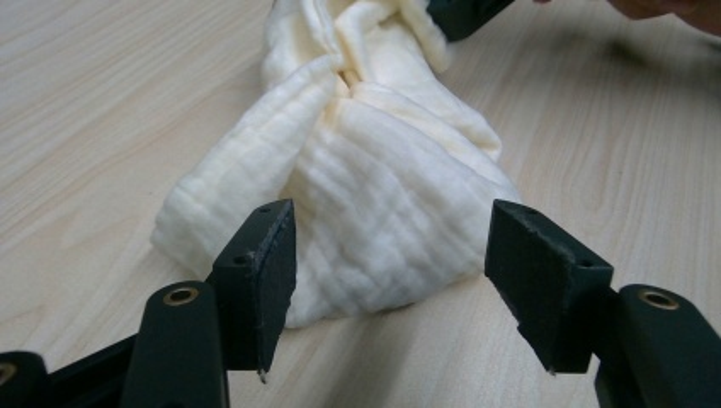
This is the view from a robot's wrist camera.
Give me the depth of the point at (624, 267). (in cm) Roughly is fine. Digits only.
16
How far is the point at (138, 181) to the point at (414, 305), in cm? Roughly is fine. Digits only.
13
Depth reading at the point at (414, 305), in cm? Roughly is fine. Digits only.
14
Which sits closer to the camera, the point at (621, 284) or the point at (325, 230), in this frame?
point at (325, 230)
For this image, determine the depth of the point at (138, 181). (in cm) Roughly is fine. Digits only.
16
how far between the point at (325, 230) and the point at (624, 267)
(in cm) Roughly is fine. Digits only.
13
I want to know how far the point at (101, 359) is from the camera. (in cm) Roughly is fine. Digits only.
6
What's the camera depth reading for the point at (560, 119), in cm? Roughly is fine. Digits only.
20
